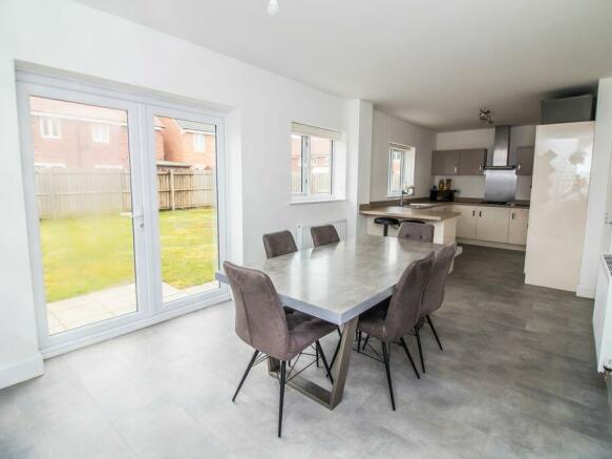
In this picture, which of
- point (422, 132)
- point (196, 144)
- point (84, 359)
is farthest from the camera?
point (422, 132)

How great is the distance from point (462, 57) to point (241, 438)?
12.0ft

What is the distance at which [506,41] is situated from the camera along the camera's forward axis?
2.85 meters

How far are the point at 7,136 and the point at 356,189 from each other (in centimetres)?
397

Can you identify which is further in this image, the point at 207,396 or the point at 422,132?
the point at 422,132

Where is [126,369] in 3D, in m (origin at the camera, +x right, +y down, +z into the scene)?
(-1.30, 1.01, 2.45)

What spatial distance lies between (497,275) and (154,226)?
4653mm

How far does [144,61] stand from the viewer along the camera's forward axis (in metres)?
2.77

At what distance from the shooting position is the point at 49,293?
8.69ft

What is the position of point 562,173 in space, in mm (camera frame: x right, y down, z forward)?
(3165, -687, 4086)

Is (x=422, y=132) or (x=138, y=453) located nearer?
(x=138, y=453)

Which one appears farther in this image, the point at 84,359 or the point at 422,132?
the point at 422,132

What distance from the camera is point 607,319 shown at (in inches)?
80.6

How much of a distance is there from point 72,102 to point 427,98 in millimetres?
4303

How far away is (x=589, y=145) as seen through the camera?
3932 millimetres

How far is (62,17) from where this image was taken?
2.35 m

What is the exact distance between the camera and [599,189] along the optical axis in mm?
3876

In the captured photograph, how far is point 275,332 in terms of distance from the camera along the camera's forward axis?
1.75 meters

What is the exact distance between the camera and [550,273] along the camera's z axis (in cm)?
432

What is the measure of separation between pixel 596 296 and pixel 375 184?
3.72 metres

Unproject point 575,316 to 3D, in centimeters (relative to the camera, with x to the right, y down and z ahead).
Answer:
(280, 90, 343)

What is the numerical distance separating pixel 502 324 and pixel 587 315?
3.46 feet

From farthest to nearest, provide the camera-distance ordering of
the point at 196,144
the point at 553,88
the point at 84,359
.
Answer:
1. the point at 553,88
2. the point at 196,144
3. the point at 84,359
